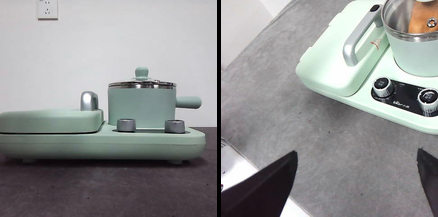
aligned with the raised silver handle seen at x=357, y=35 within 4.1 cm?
No.
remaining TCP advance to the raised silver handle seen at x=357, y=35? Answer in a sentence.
The gripper's remaining advance to be level with the raised silver handle seen at x=357, y=35 is 29.5 cm.
